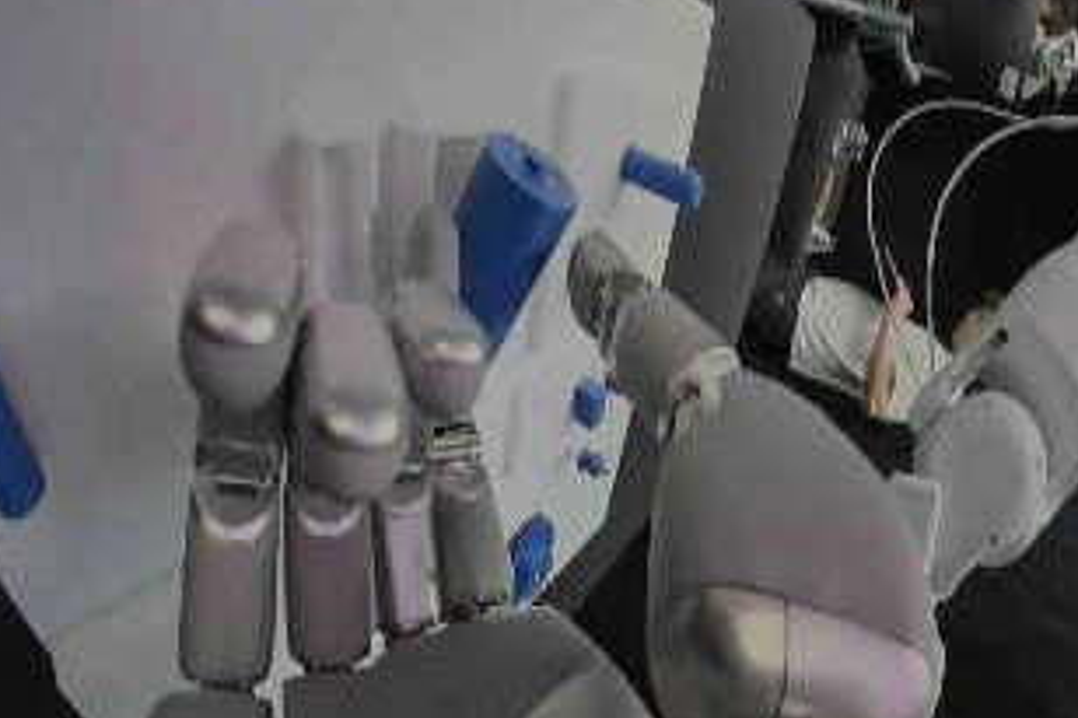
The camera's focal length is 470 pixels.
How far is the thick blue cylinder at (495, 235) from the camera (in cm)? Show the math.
Physical size ≈ 3.2 cm
Opposite edges: (452, 214), (546, 261)
Apparent size = √((546 − 452)² + (261 − 214)²) = 105 px
Distance from the camera = focal length × physical size ÷ apparent size = 470 × 3.2 ÷ 105 = 14.3 cm
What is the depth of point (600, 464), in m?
0.328
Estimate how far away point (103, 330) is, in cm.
8.7
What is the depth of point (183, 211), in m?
0.095
